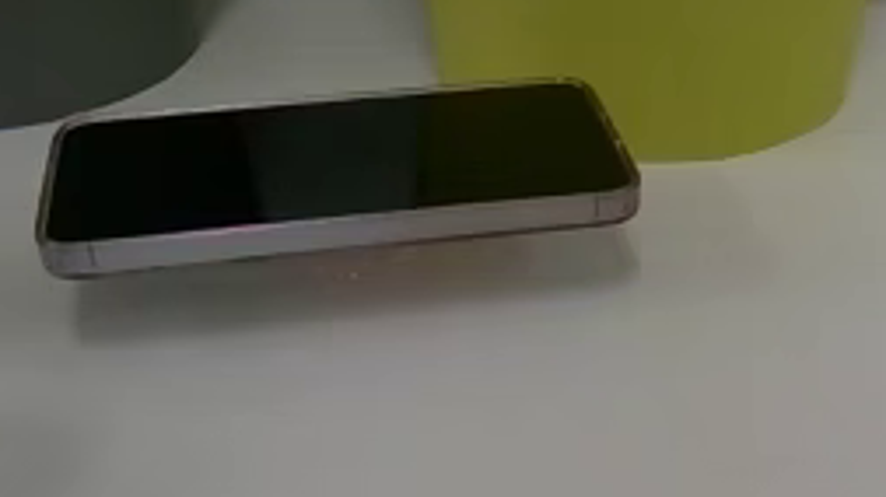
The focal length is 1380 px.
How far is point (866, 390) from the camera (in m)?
0.36
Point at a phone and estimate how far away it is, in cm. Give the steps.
Pixel: (103, 197)
Edges: (42, 202), (625, 147)
Apparent span = √((625 - 42)² + (202 - 147)²) = 586 px
True span ≈ 16.2 cm
Depth = focal length × true span / apparent span = 1380 × 16.2 / 586 = 38.2 cm
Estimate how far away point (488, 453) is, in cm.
34.4
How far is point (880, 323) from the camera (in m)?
0.39
